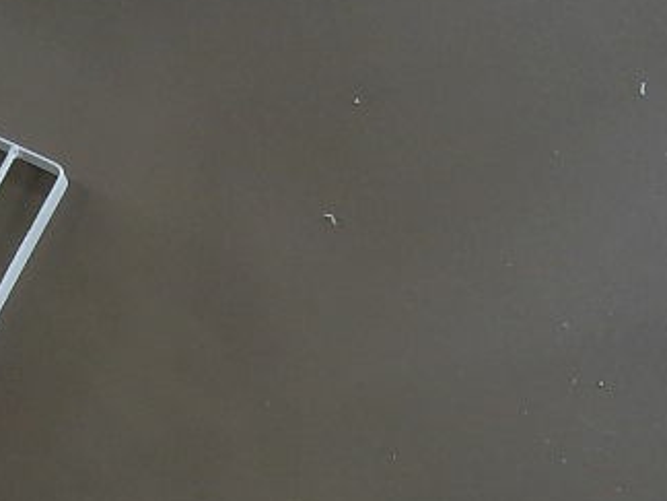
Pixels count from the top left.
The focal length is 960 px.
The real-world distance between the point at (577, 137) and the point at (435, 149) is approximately 73 millimeters.
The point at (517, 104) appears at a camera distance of 500 millimeters.
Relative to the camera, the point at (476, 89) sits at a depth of 500 millimeters.
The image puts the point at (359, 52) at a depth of 499 millimeters.
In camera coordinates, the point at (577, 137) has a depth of 498 millimeters.
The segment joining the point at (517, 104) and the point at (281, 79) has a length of 121 millimeters.
